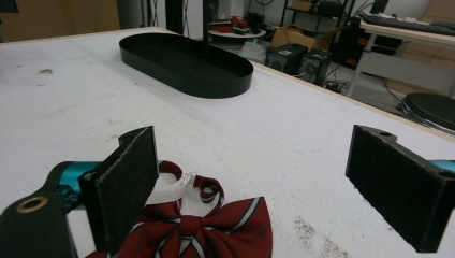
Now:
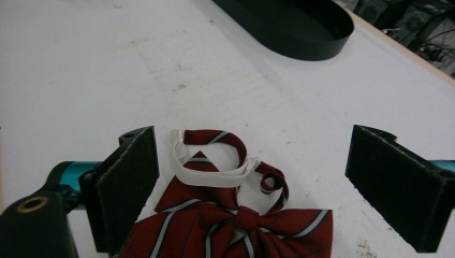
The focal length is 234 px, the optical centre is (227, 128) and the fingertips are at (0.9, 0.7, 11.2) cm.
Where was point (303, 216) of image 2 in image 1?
[239, 206]
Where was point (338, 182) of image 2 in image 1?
[268, 179]
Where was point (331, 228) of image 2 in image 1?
[266, 212]
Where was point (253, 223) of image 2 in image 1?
[197, 224]
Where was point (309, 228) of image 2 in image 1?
[247, 214]
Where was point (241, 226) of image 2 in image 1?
[187, 232]
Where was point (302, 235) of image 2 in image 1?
[242, 223]
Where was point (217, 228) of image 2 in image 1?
[165, 242]
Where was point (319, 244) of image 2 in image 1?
[259, 228]
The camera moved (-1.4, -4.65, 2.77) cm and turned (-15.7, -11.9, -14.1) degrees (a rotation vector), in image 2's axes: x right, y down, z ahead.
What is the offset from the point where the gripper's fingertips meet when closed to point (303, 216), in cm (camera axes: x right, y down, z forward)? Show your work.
Match in image 1: (239, 206)
Lens distortion: small
With the camera's turn undone = (239, 206) rotated by (15.7, 11.9, 14.1) degrees = (275, 147)
Disparity in y = 147 - 216 = -69 px
Pixels from centre = 147 - 128 = 19 px
Depth = (focal length * move down - pixels from centre * move ahead) / disparity = (234 * (-4.65) - 19 * 2.77) / (-69) = (-1088.1 - 52.63) / (-69) = -1140.73 / (-69) = 16.5 cm
Right of the camera = (x - centre x) * depth / focal length = (303 - 227) * 16.5 / 234 = 5.4 cm
Down from the camera = (y - centre y) * depth / focal length = (216 - 128) * 16.5 / 234 = 6.2 cm
From the fingertips = (right, down, depth) - fingertips = (5.4, 6.2, 16.5) - (0.9, 0.7, 11.2) = (4.5, 5.5, 5.3) cm
Between the fingers? no
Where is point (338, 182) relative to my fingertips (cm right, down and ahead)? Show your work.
Match in image 1: (268, 179)
Lens distortion: small
With the camera's turn undone = (268, 179) rotated by (15.7, 11.9, 14.1) degrees = (312, 130)
Disparity in y = 130 - 182 = -52 px
Pixels from centre = 130 - 128 = 2 px
Depth = (focal length * move down - pixels from centre * move ahead) / disparity = (234 * (-4.65) - 2 * 2.77) / (-52) = (-1088.1 - 5.54) / (-52) = -1093.64 / (-52) = 21.0 cm
Right of the camera = (x - centre x) * depth / focal length = (338 - 227) * 21.0 / 234 = 10.0 cm
Down from the camera = (y - centre y) * depth / focal length = (182 - 128) * 21.0 / 234 = 4.8 cm
From the fingertips = (right, down, depth) - fingertips = (10.0, 4.8, 21.0) - (0.9, 0.7, 11.2) = (9.1, 4.1, 9.8) cm
Between the fingers? no
